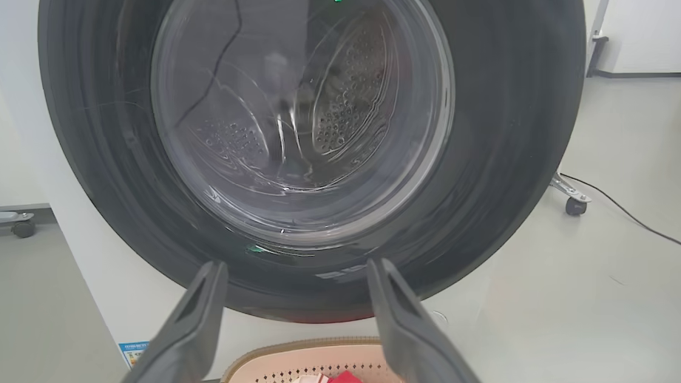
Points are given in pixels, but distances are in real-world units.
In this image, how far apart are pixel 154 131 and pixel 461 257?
0.348 metres

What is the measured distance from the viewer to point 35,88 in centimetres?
30.9

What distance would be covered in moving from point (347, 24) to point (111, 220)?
0.321m

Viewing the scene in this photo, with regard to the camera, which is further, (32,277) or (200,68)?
(32,277)

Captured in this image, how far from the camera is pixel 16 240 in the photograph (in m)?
0.908

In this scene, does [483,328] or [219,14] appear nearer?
[219,14]

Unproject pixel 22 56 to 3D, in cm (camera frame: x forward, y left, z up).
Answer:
(29.7, 29.6, 12.9)

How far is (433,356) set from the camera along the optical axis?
0.069 metres

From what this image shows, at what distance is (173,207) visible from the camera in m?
0.378

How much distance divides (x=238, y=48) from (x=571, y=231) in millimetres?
997

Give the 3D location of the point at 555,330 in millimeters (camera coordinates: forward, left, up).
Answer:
(707, -403, -262)

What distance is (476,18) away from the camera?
1.061 ft

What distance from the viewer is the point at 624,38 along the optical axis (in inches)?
110.56

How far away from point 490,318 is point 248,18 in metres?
0.680

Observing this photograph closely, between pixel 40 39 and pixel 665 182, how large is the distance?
1.688 m

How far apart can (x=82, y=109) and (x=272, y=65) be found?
0.191 meters

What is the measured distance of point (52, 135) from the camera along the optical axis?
1.078 ft

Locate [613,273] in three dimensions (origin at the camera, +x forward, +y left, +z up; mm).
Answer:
(867, -615, -186)

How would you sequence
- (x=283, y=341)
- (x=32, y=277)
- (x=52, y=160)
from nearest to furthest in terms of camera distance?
(x=52, y=160) → (x=283, y=341) → (x=32, y=277)

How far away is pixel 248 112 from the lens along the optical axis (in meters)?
0.404

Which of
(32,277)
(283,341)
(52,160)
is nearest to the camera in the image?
(52,160)

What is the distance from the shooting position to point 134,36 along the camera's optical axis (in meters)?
0.309
